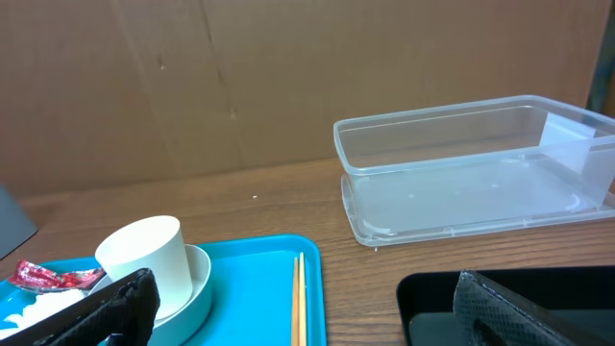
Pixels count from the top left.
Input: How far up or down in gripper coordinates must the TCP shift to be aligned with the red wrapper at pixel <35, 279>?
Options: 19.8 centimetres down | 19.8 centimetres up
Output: 19.8 centimetres down
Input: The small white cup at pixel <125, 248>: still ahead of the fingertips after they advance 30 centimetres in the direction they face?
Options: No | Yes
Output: No
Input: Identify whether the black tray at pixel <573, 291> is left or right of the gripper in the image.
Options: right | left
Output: right
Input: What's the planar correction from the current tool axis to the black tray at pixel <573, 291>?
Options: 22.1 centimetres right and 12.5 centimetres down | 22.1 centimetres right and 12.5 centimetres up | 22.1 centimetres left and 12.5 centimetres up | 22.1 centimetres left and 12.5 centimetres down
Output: 22.1 centimetres right and 12.5 centimetres down
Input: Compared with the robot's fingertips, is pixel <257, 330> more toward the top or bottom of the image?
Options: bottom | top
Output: bottom
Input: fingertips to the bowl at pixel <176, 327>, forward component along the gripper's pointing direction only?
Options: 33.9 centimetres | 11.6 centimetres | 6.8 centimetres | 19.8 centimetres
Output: 11.6 centimetres
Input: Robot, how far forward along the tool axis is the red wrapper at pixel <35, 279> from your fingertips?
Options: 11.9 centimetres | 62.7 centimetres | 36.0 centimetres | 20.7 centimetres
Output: 20.7 centimetres
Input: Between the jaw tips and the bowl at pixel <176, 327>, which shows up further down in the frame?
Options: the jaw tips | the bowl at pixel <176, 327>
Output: the bowl at pixel <176, 327>
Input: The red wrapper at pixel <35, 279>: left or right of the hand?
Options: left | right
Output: left
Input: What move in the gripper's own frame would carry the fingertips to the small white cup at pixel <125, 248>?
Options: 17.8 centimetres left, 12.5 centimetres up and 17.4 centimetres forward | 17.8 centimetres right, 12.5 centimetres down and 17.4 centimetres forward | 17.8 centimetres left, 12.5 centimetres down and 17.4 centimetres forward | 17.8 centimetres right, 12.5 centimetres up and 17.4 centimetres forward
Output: 17.8 centimetres left, 12.5 centimetres down and 17.4 centimetres forward
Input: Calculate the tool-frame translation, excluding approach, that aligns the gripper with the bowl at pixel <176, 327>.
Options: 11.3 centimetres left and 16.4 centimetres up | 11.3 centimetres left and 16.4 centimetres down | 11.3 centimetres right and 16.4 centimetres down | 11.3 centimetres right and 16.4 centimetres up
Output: 11.3 centimetres left and 16.4 centimetres down
